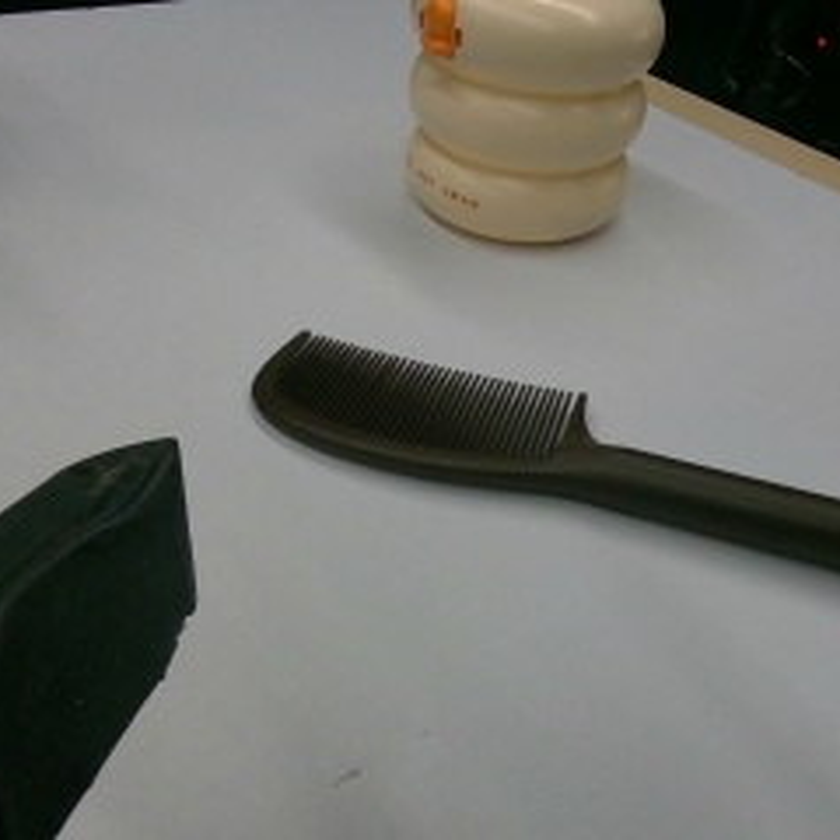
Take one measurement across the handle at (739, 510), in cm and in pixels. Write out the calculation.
Actual span ≈ 1.8 cm
Endpoints: (733, 539), (747, 477)
Span in the image = √((747 - 733)² + (539 - 477)²) = 64 px
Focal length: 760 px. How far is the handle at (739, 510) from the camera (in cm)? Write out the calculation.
Distance = focal length · actual span / span in the image = 760 · 1.8 / 64 = 21.4 cm
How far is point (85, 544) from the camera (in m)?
0.065
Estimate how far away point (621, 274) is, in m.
0.325
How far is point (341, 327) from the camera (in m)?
0.279
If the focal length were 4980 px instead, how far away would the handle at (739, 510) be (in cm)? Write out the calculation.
Distance = focal length · actual span / span in the image = 4980 · 1.8 / 64 = 140.1 cm
